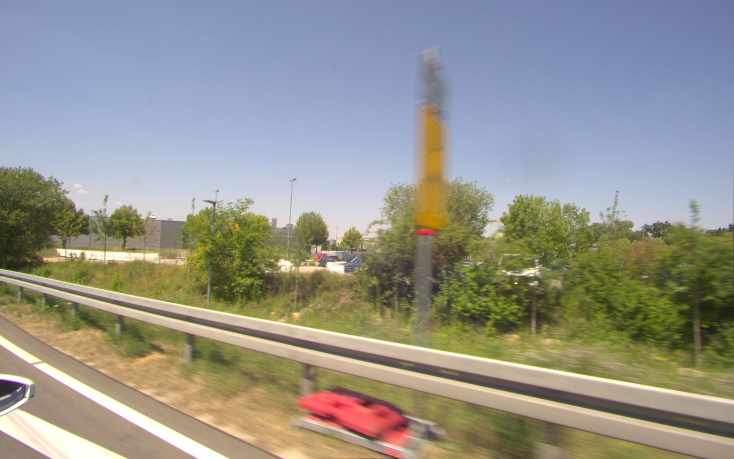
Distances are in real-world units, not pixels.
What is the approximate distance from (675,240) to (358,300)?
1095 cm

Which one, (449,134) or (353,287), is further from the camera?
(353,287)

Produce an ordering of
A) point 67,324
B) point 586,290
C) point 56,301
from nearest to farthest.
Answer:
point 67,324 < point 56,301 < point 586,290

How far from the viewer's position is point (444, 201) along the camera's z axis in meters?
3.02

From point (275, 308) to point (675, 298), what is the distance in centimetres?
1450

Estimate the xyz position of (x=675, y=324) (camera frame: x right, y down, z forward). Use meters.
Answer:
(8.91, 2.45, 10.87)

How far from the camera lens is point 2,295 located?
9.85 metres

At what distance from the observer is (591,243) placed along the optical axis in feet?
144

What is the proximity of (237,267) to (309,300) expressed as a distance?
4.06m

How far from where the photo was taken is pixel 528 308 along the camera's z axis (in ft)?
44.0

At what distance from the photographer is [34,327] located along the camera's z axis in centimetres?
657

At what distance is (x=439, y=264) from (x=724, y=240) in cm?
848

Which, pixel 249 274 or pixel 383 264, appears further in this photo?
pixel 249 274

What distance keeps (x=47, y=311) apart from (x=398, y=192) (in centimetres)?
2597

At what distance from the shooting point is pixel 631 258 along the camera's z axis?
12.4 meters

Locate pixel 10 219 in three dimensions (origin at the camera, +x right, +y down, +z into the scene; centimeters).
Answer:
(-2581, -116, 2709)

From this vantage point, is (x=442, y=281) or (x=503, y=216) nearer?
(x=442, y=281)

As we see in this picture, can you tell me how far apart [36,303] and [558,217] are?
41877mm

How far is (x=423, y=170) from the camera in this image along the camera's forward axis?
2527 millimetres

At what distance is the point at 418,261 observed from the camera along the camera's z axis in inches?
591

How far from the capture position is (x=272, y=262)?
17944 millimetres

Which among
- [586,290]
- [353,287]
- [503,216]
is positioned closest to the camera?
[586,290]

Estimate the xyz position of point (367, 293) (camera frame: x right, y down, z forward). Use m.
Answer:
(-0.01, 2.34, 16.00)
